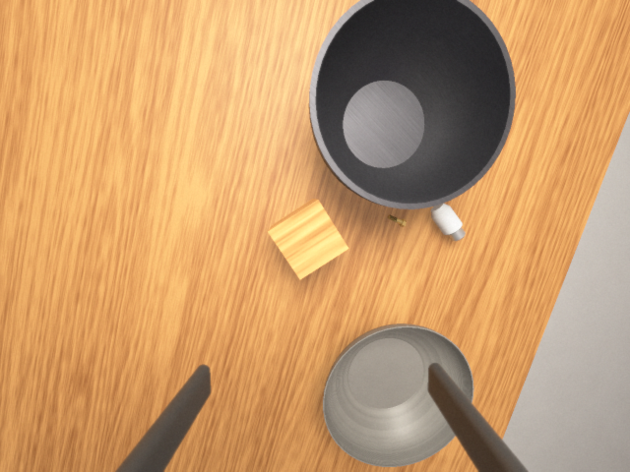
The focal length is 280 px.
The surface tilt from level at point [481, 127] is 76 degrees.
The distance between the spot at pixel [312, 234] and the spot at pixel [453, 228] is 15.5 cm.
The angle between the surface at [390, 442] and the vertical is 39 degrees.
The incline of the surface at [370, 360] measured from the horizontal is 0 degrees.
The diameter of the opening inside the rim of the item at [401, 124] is 15.6 cm.
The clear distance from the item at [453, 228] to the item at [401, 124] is 3.5 cm.
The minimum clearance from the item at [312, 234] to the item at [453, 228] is 10.3 cm.
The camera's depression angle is 80 degrees.
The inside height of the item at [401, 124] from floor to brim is 7.3 cm.
